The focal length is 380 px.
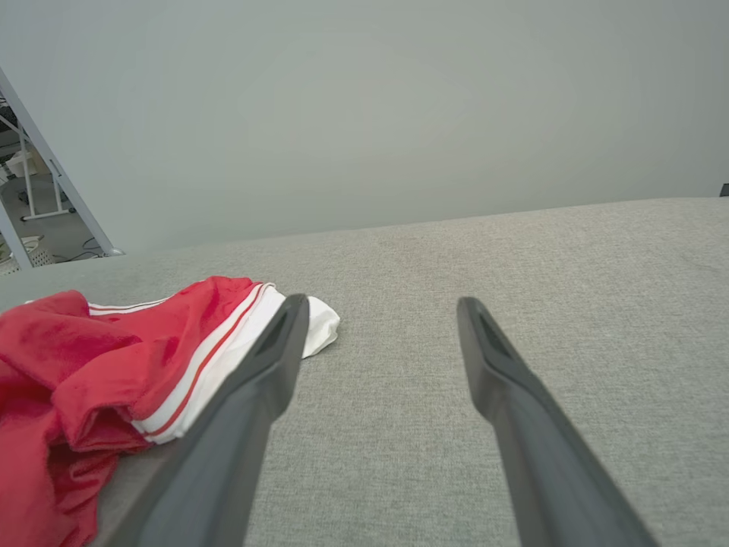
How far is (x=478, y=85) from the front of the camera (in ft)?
1.62

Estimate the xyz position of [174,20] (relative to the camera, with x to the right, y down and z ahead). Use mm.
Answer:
(-276, -366, 527)

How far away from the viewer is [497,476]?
0.17 metres

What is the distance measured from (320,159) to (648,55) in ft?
1.51

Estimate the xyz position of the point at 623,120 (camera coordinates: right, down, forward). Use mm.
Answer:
(347, -204, 481)

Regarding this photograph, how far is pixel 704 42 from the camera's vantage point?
412 millimetres

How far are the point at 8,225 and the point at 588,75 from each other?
1469 millimetres

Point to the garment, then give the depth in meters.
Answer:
(74, 371), 0.198 meters

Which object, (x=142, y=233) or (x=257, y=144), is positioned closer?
(x=257, y=144)

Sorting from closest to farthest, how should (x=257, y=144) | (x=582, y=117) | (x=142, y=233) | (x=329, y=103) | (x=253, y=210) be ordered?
(x=582, y=117) → (x=329, y=103) → (x=257, y=144) → (x=253, y=210) → (x=142, y=233)

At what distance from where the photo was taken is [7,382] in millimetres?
184

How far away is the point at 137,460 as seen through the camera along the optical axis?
0.709 ft

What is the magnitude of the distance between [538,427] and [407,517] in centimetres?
13.1

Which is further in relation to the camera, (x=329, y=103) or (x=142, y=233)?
(x=142, y=233)

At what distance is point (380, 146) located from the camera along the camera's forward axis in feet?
1.88

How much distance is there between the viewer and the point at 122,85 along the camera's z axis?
23.76 inches

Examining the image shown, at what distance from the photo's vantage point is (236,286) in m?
0.33

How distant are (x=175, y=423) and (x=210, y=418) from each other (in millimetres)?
171
